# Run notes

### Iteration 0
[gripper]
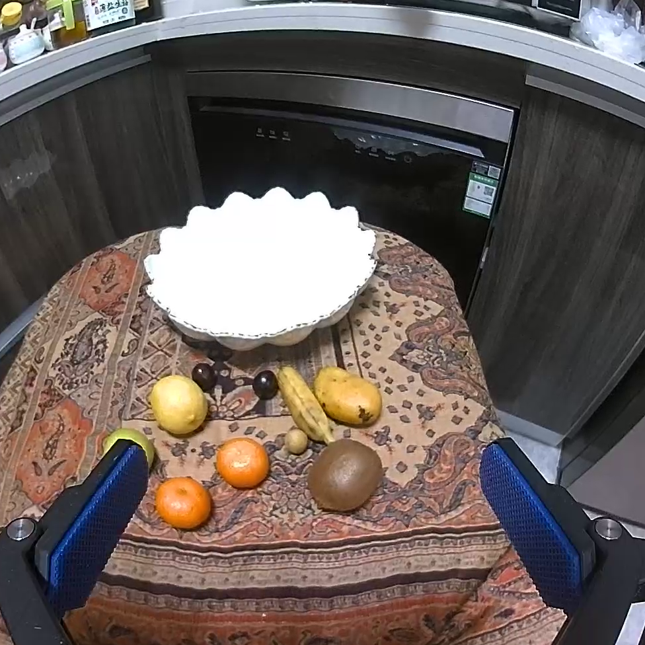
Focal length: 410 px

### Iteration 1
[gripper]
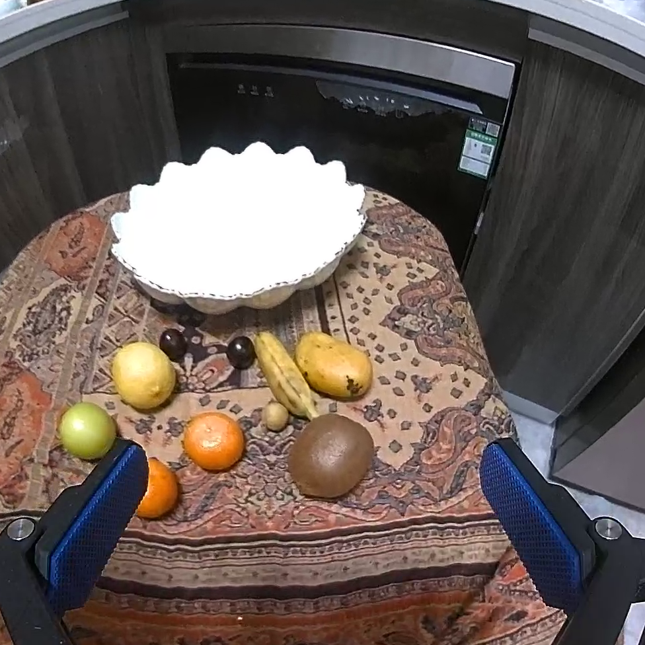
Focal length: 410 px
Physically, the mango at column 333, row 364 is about 7 cm in length.
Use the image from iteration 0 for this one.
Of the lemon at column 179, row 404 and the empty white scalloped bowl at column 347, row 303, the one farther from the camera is the empty white scalloped bowl.
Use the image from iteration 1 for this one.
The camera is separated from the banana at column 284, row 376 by 34 cm.
